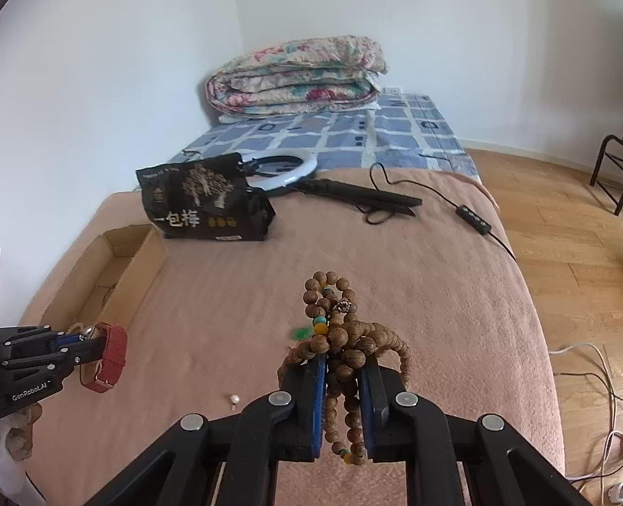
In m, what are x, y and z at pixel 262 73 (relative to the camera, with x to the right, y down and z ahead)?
(-0.212, -0.733, 0.989)

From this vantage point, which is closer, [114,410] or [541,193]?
[114,410]

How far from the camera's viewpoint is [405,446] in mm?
57

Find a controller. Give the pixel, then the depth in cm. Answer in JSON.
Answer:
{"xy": [473, 216], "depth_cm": 40.8}

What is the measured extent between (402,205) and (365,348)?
0.38m

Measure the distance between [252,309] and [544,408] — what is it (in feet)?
1.17

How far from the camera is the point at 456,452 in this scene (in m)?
0.05

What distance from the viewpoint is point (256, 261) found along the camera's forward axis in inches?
16.16

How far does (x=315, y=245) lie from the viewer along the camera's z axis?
0.42 meters

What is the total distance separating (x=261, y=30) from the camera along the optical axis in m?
1.22

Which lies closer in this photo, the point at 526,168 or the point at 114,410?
the point at 114,410

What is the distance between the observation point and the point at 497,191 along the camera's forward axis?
1068 millimetres

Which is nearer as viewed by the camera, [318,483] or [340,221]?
[318,483]

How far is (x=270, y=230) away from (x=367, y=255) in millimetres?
168

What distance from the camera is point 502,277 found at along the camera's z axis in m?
0.32

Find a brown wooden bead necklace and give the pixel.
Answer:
(342,332)

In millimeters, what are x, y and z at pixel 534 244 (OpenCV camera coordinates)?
(793, -43, 793)

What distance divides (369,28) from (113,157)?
1.32 metres

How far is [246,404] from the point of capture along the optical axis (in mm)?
251

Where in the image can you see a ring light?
(287, 170)
